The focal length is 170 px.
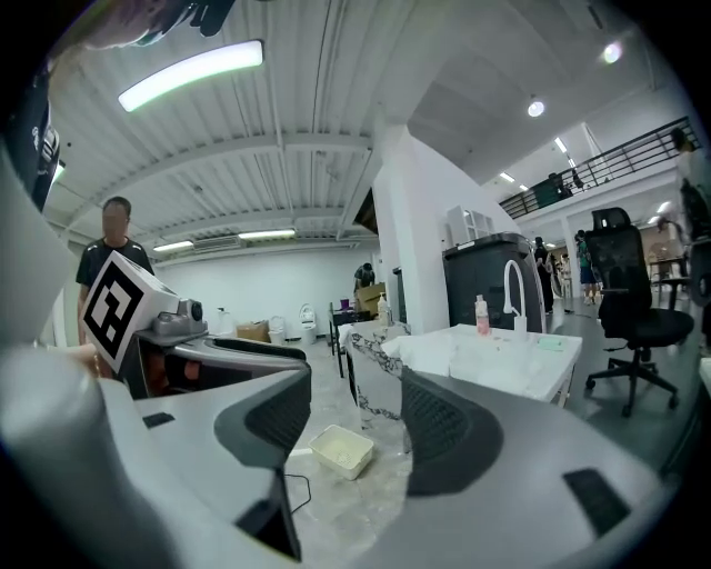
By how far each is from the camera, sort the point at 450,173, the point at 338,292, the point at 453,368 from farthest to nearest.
the point at 338,292
the point at 450,173
the point at 453,368

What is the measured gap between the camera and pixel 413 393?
0.08 meters

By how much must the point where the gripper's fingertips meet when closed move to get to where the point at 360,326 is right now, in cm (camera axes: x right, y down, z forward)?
(6.3, 30.4, 146.2)

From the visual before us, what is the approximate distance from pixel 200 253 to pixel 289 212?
2.86m

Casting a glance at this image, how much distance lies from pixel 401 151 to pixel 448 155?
17.527 feet

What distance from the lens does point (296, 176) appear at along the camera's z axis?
215.3cm

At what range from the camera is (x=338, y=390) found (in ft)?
5.68

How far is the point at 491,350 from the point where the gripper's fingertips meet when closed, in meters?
0.89

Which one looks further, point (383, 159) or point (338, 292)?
point (338, 292)

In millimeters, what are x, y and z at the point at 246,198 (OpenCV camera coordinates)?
(-1866, -1555, 2388)

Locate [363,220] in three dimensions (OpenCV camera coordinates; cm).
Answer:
(20.1, -147.9, 348.6)

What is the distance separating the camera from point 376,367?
114.8cm

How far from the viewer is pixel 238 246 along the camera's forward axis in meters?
3.64

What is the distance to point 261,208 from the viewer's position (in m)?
2.81

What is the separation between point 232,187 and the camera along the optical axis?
202.2 centimetres

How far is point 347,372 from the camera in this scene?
7.266 feet

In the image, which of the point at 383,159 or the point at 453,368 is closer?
the point at 453,368

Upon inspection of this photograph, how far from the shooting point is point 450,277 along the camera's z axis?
1165 mm

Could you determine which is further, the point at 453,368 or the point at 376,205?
the point at 376,205

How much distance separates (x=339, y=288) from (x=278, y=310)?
1774 millimetres

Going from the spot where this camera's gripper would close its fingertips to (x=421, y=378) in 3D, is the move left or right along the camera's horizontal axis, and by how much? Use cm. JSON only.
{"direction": "right", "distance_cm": 4.1}

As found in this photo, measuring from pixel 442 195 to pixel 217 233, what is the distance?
4.82 metres

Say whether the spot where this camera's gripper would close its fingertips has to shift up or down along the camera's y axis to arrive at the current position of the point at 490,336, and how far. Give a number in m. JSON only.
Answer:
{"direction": "down", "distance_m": 0.189}

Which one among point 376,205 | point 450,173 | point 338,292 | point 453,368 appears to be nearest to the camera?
point 453,368

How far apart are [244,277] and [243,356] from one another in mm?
4893

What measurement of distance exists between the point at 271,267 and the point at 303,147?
11.167 ft

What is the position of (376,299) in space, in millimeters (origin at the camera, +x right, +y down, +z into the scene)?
(318, 162, 2463)
